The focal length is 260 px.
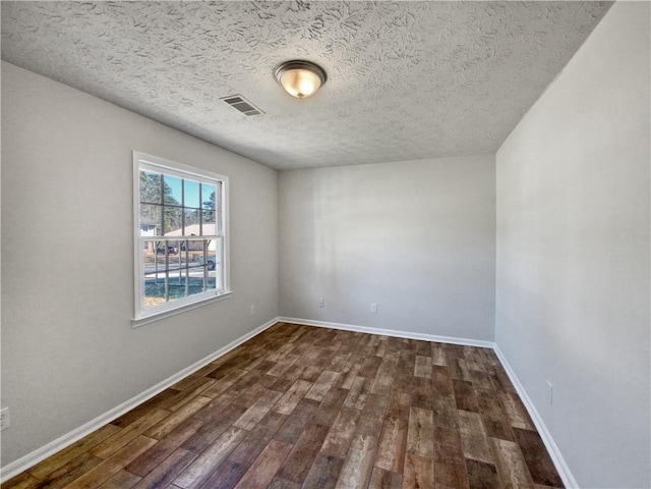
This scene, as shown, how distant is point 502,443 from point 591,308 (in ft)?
3.83

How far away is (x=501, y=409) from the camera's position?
2176 millimetres

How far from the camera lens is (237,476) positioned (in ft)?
5.18

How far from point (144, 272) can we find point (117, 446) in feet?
4.20

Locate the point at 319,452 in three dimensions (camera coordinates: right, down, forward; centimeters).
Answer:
(-4, 139, 174)

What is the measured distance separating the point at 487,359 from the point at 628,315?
7.71ft

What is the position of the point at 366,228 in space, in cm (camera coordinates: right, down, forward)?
(62, -24, 390)

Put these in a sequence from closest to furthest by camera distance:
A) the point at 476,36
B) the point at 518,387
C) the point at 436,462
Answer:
the point at 476,36 → the point at 436,462 → the point at 518,387

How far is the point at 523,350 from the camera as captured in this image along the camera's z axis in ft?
7.62

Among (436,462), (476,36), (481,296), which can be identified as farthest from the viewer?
(481,296)

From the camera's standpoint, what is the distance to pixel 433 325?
3.61 m

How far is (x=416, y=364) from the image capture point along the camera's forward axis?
2.95 metres

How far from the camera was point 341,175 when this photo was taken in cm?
401

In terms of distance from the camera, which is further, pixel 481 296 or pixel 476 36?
pixel 481 296

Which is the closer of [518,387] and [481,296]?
[518,387]

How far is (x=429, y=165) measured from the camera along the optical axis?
3580 millimetres

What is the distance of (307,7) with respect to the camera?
1.17m

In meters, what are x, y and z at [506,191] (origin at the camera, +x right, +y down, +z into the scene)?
(2.00, -0.59, 2.88)

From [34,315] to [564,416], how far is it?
3.35 m

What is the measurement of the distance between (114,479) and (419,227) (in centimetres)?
369

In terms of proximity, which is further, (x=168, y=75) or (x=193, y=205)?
(x=193, y=205)

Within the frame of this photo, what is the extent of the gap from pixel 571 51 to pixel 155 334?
143 inches

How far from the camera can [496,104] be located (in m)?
2.08
